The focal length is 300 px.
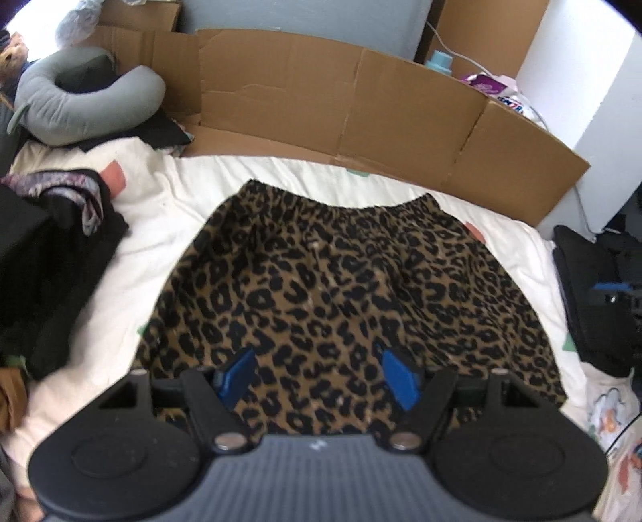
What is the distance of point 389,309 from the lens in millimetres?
255

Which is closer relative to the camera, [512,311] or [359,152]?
[512,311]

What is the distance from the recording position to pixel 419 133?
1.390 feet

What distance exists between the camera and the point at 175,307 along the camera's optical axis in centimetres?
25.3

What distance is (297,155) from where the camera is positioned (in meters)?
0.487

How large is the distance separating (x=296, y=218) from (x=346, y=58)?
10.64 inches

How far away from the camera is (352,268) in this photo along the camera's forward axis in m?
0.307

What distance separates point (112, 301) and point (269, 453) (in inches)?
11.77

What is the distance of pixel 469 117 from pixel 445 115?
0.126 feet

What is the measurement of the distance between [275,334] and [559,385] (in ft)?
1.138

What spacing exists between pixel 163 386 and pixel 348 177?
0.416 meters

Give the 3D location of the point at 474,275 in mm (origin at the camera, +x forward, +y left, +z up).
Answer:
(359, -203, 10)

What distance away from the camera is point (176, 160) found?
0.390 m

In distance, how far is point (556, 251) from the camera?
17.11 inches

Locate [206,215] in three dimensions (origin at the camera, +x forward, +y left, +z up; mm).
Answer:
(352, 139, 85)

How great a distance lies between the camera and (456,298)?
1.042 feet

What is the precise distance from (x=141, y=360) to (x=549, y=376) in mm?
440

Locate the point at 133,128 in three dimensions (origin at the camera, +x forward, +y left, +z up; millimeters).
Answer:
(360, 290, 241)

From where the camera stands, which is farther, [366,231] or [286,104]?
[286,104]

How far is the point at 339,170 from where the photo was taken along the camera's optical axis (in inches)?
17.49

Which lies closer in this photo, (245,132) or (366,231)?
(366,231)
